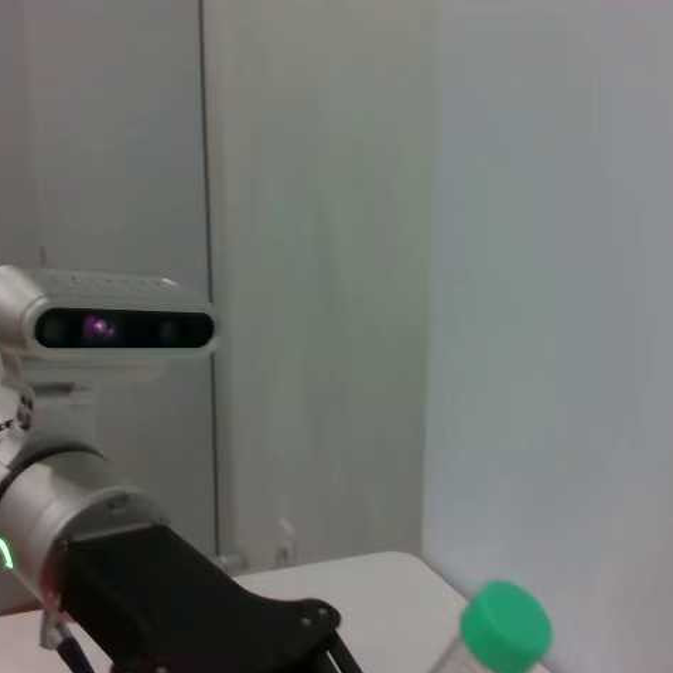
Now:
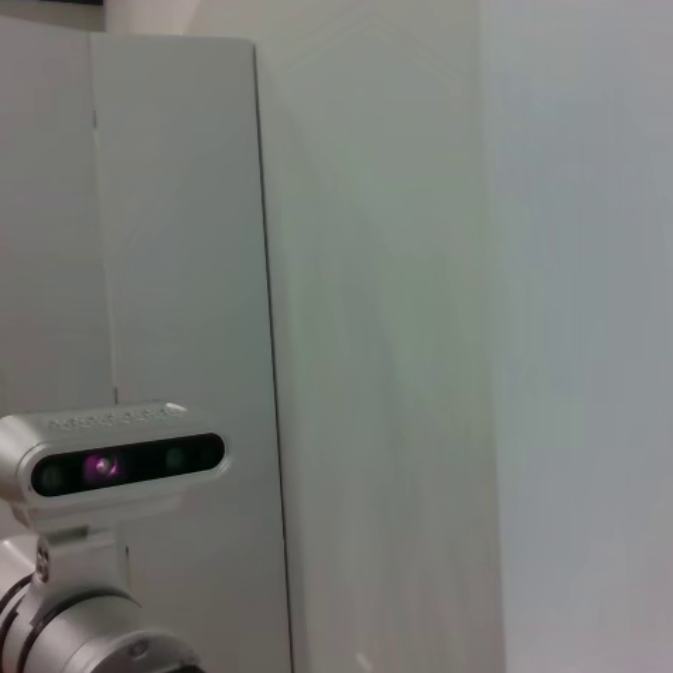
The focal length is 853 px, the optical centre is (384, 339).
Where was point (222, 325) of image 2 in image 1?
[157, 192]
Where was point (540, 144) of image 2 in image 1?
[500, 33]
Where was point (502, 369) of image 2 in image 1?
[443, 257]
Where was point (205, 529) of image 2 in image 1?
[134, 395]
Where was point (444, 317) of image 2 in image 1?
[387, 201]
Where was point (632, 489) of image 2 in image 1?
[556, 376]
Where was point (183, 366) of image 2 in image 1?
[115, 231]
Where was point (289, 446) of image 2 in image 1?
[221, 318]
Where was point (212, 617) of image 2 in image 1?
[139, 478]
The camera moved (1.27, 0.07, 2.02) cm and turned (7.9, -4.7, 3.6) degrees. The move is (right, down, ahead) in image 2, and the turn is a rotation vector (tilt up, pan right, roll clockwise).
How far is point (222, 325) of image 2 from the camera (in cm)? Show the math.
In image 1: (157, 192)
Lens distortion: small
Corrected for the turn = (157, 192) rotated by (-7.9, 4.7, -3.6) degrees = (228, 324)
Disparity in x = 228 - 222 = 6 px, too small to triangulate
Depth ≈ 180.7 cm
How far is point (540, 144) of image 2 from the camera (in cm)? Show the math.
In image 1: (500, 33)
Lens distortion: small
Corrected for the turn = (500, 33) rotated by (-7.9, 4.7, -3.6) degrees = (551, 149)
Disparity in x = 551 - 540 = 11 px
Pixels from centre = 551 - 384 = 167 px
Depth = (focal length · move right - pixels from centre · move ahead) / disparity = (853 · 1.27 - 167 · 2.02) / 11 = (1083.31 - 337.34) / 11 = 745.97 / 11 = 67.8 cm
